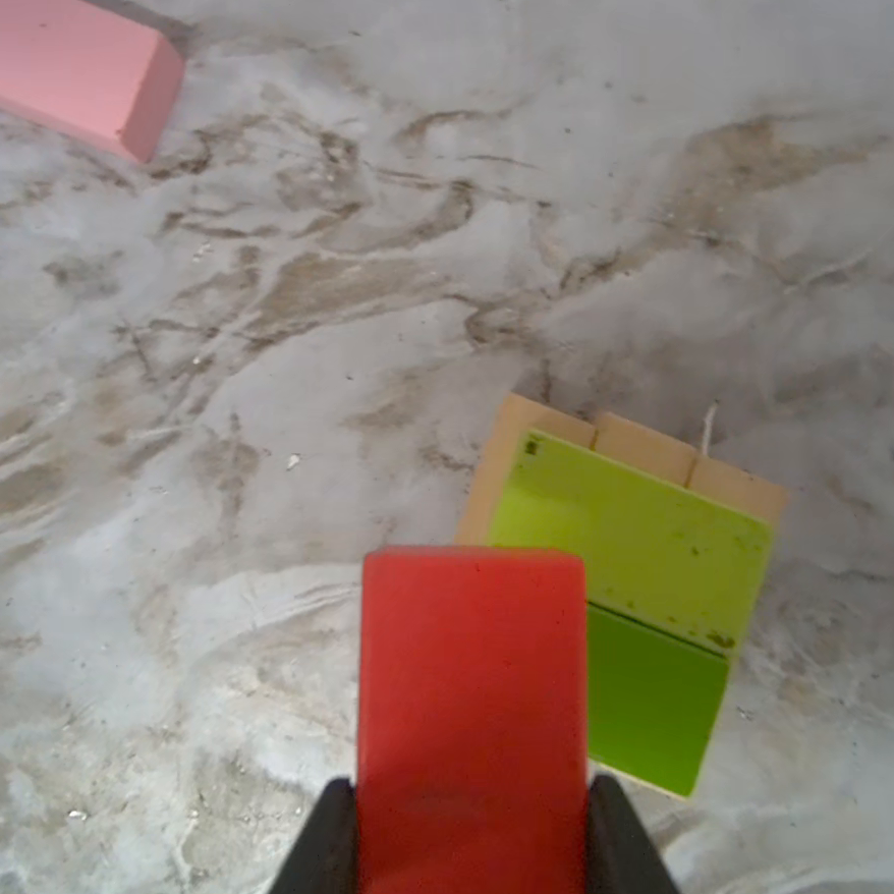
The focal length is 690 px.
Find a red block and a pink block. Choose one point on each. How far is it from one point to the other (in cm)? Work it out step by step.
Red block: pixel (477, 617), depth ≈ 8.8 cm
Pink block: pixel (14, 44), depth ≈ 17.5 cm
Gap across the image ≈ 16.3 cm
Depth gap = 17.5 - 8.8 = 8.7 cm
Straight-line distance = √(gap across the image² + depth gap²) = √(16.3² + 8.7²) = 18.5 cm
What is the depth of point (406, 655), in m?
0.09
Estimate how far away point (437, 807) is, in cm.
8.5
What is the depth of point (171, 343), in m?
0.18
